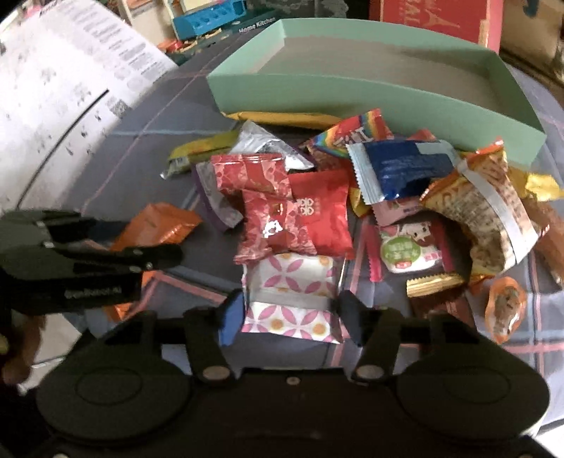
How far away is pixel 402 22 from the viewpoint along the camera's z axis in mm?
453

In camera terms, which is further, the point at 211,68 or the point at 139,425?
the point at 211,68

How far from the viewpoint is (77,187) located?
0.292 metres

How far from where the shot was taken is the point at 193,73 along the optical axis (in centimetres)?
40.8

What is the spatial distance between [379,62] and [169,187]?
352 mm

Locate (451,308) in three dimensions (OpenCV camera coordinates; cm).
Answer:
(11.2, 5.3, 15.5)

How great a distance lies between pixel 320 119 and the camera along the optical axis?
9.17 inches

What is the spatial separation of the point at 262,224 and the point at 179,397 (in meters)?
0.142

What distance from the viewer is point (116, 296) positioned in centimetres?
11.9

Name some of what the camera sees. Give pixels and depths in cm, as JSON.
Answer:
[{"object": "pink-and-white flowered packet", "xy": [293, 278], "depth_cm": 14.7}, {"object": "orange jelly cup", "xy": [504, 307], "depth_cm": 14.0}, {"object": "orange packet", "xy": [166, 222], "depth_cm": 19.1}, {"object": "mint-green box", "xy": [353, 95], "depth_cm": 23.3}]

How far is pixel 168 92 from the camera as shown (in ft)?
1.255

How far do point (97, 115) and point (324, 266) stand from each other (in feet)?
1.856

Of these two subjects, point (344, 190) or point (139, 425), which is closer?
point (139, 425)

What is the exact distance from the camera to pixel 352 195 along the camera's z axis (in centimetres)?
20.4

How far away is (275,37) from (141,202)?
35.2 centimetres

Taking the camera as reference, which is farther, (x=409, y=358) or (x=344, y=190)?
(x=344, y=190)

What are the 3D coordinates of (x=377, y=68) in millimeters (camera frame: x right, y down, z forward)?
(127, -244, 318)

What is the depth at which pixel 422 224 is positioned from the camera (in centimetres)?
18.2
